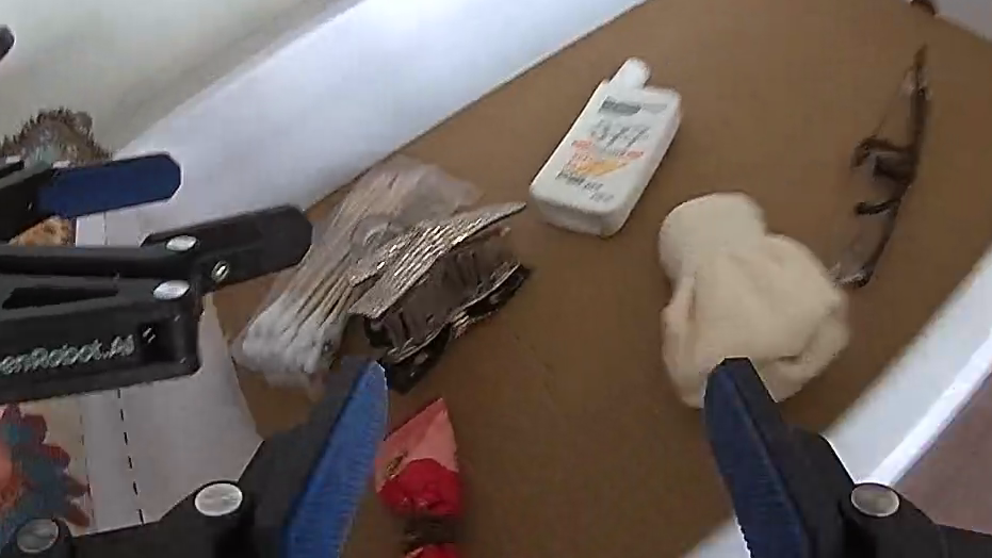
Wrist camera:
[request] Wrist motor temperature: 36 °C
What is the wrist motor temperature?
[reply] The wrist motor temperature is 36 °C.
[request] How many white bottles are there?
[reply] Just one
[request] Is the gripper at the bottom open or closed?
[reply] It's open
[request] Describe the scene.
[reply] Several items lie on a brown surface with pale edges, including a white bottle, a bag of cotton swabs, a shiny metallic-looking item, a cream cloth-like bundle and something red. Black gripper jaws with blue pads reach in from the bottom, and another black robotic part is on the left.
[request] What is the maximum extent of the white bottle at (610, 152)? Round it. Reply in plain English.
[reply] Estimated 8 cm.
